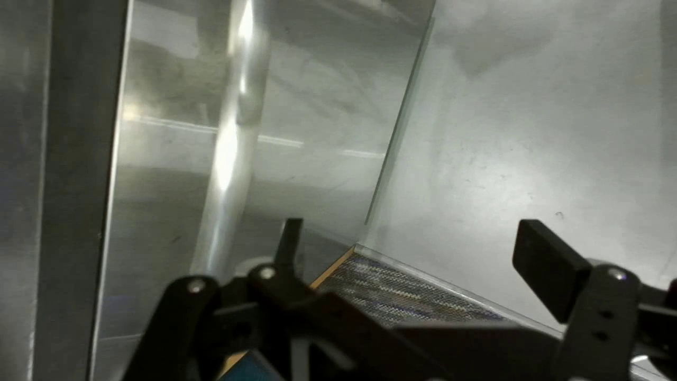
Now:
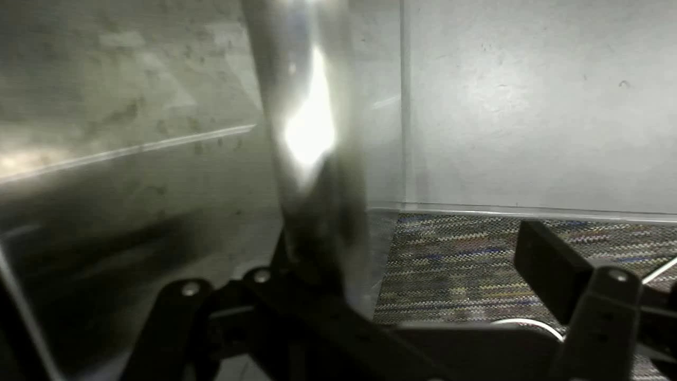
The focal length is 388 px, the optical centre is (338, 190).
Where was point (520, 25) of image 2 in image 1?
[494, 140]
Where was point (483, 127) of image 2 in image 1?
[443, 207]
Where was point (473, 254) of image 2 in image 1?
[404, 311]
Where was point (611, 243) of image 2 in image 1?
hidden
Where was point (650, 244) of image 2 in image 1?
hidden
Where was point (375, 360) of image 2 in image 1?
on the gripper
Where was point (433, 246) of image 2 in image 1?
[373, 292]
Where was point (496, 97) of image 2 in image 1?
[460, 187]
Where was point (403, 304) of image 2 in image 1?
hidden
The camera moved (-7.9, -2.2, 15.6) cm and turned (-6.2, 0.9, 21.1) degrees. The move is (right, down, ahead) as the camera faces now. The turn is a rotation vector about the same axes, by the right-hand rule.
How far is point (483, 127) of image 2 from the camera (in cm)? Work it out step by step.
In image 1: (443, 207)
Lens distortion: small
Without the rotation = (443, 207) rotated by (6.2, -0.9, -21.1) degrees = (429, 128)
Parallax in x = 429 − 483 = -54 px
Pixels from centre = 429 − 338 = 91 px
Depth = (focal length × move right − pixels from centre × move ahead) ÷ parallax = (388 × (-7.9) − 91 × 15.6) ÷ (-54) = (-3065.2 − 1419.6) ÷ (-54) = -4484.8 ÷ (-54) = 83.1 cm
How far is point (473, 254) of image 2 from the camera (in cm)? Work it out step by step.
In image 1: (404, 311)
Lens distortion: small
Without the rotation = (404, 311) rotated by (6.2, -0.9, -21.1) degrees = (427, 237)
Parallax in x = 427 − 473 = -46 px
Pixels from centre = 427 − 338 = 89 px
Depth = (focal length × move right − pixels from centre × move ahead) ÷ parallax = (388 × (-7.9) − 89 × 15.6) ÷ (-46) = (-3065.2 − 1388.4) ÷ (-46) = -4453.6 ÷ (-46) = 96.8 cm
